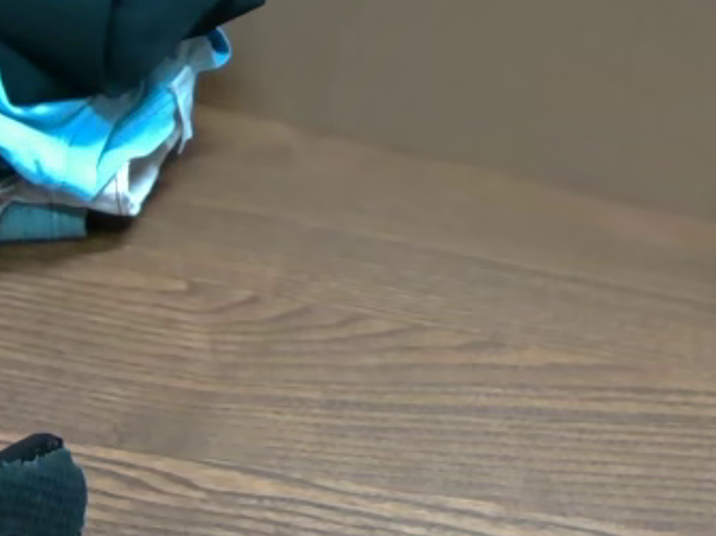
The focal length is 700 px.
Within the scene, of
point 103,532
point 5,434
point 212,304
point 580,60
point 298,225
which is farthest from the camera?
point 580,60

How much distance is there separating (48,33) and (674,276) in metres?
0.452

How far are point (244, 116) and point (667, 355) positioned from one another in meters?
0.392

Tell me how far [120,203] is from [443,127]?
0.307 m

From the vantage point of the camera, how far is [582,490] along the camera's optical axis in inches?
12.98

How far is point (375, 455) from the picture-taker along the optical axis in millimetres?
325

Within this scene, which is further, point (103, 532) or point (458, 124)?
point (458, 124)

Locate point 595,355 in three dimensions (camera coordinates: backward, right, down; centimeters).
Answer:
(-42.0, 14.6, 5.4)

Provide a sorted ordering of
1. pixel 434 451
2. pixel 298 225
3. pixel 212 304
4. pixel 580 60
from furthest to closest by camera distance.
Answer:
1. pixel 580 60
2. pixel 298 225
3. pixel 212 304
4. pixel 434 451

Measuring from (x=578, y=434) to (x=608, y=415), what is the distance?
0.094 ft

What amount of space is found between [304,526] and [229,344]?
0.368ft

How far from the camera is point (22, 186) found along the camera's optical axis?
0.361m

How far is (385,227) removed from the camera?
1.636 ft

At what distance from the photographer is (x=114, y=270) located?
400 mm

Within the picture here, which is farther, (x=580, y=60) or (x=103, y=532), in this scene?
(x=580, y=60)

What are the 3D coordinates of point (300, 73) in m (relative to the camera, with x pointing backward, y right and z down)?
(-0.584, -0.048, -0.165)

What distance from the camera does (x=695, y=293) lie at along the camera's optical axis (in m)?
0.508

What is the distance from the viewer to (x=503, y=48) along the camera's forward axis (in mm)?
555

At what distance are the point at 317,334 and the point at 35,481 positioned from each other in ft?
0.978

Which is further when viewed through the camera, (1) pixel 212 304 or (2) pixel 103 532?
(1) pixel 212 304

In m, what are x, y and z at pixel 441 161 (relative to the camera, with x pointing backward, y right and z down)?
(-0.617, 0.076, -0.096)

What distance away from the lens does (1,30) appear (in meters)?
0.323

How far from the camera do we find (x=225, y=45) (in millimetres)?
511
